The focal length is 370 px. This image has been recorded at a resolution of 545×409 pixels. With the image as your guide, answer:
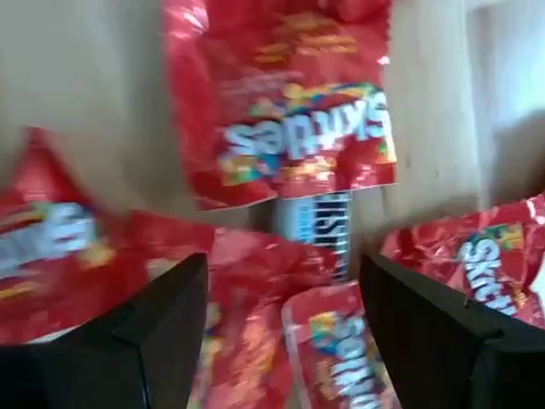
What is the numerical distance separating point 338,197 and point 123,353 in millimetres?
95

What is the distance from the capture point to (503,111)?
0.156 metres

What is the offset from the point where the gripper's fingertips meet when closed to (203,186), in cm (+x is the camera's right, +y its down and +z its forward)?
(-2.7, -2.4, 0.8)

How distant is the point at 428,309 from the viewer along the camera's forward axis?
72 millimetres

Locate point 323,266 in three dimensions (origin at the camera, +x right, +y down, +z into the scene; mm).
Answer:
(19, 23, 138)

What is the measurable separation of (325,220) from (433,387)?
0.069 meters

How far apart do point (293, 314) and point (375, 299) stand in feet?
0.161

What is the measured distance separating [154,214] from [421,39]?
0.386ft

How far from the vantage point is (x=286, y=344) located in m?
0.140

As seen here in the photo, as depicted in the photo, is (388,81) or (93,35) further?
(388,81)

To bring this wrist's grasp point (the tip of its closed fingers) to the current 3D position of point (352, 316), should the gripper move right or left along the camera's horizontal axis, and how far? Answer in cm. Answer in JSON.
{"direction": "right", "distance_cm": 2.5}

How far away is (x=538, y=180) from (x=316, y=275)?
112 millimetres

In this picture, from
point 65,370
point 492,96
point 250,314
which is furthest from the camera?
point 492,96

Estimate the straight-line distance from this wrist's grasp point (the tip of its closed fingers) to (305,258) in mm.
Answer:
27

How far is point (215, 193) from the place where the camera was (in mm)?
118

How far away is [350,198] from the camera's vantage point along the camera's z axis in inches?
5.77

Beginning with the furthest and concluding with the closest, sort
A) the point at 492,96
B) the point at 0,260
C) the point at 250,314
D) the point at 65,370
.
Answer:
the point at 492,96 > the point at 250,314 > the point at 0,260 > the point at 65,370

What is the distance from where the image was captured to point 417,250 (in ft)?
0.496

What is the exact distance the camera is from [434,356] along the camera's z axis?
71mm

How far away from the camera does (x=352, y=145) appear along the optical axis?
0.413ft

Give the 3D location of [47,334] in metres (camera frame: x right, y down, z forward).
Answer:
(-0.071, 0.041, 0.112)

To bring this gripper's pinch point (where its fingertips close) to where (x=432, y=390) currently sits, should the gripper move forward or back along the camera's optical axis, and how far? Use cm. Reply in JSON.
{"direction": "back", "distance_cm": 3.7}

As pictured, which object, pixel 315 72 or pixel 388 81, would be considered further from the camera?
pixel 388 81

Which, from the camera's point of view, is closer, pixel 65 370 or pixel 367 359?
pixel 65 370

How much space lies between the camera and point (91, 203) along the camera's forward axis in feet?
0.365

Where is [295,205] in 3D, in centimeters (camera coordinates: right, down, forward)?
(0.8, 0.0, 12.8)
